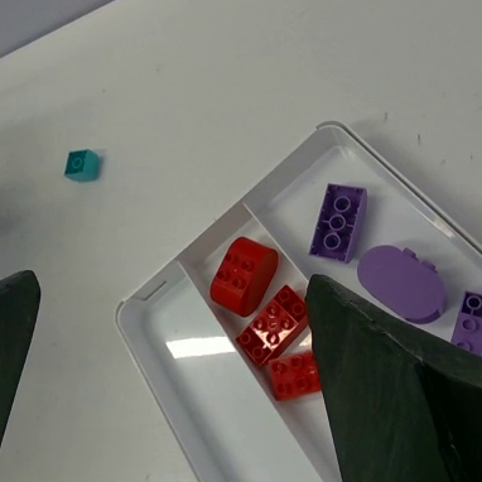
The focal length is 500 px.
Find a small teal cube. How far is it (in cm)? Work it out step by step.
Pixel: (83, 163)
Endpoints: (66, 165), (99, 165)
Size in the image = 99 - 66 = 33 px
Real size ≈ 3.8 cm
Depth = focal length * real size / size in the image = 500 * 3.8 / 33 = 57.6 cm
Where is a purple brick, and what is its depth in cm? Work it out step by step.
Pixel: (336, 236)
Endpoints: (330, 258), (348, 187)
Size in the image = sqrt((348 - 330)^2 + (258 - 187)^2) = 73 px
Real size ≈ 6.0 cm
Depth = focal length * real size / size in the image = 500 * 6.0 / 73 = 41.1 cm
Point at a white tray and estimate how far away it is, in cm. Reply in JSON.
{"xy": [260, 453], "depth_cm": 39.4}
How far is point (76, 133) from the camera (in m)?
0.63
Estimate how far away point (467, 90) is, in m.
0.41
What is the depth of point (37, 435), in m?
0.51
